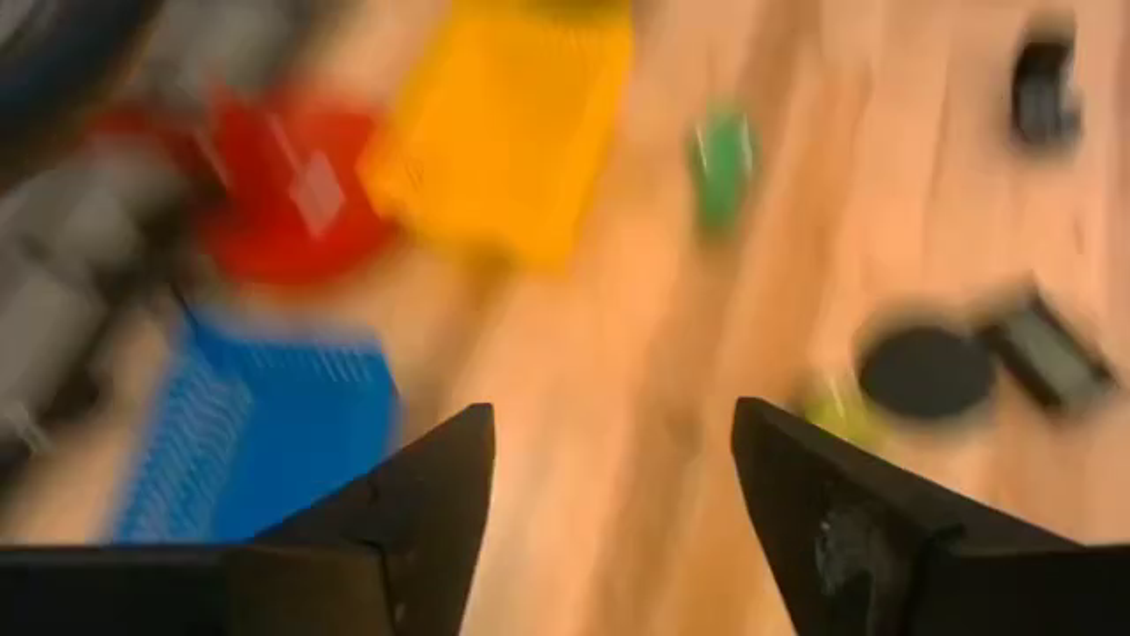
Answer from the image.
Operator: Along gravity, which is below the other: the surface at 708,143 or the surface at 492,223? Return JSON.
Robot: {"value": "surface at 708,143"}
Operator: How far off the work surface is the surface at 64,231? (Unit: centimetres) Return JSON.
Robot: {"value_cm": 3.3}
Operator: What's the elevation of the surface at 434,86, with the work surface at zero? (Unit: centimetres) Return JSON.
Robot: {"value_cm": 3.6}
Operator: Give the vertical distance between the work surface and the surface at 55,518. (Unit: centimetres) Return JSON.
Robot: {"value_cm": 0.0}
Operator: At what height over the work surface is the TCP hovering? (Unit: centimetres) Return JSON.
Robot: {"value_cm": 19.1}
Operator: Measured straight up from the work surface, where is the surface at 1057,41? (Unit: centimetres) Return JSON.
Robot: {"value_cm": 2.2}
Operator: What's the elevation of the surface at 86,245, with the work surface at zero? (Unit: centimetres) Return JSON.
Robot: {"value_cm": 3.0}
